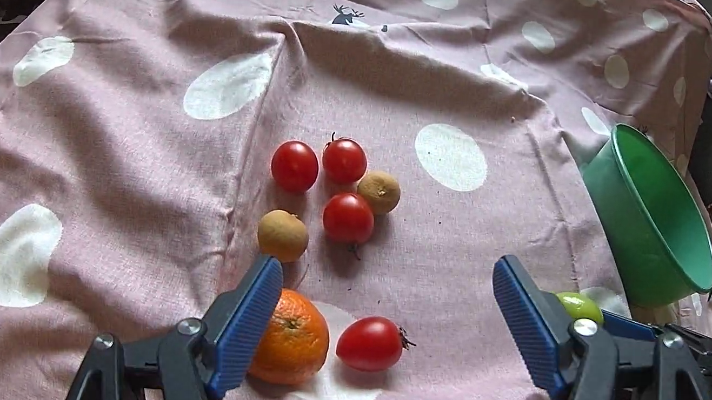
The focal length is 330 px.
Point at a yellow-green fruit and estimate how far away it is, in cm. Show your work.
Location: (283, 238)
Opposite edges: (258, 224), (306, 247)
Span in the image = sqrt((306 - 258)**2 + (247 - 224)**2) = 53 px
True span ~ 2.6 cm
Distance from the camera = focal length * true span / span in the image = 330 * 2.6 / 53 = 16.2 cm
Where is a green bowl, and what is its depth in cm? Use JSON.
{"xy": [617, 182], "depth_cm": 23.1}
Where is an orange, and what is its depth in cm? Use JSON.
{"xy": [292, 347], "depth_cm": 10.9}
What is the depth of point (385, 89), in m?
0.276
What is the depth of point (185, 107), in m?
0.180
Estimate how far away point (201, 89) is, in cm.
19.4
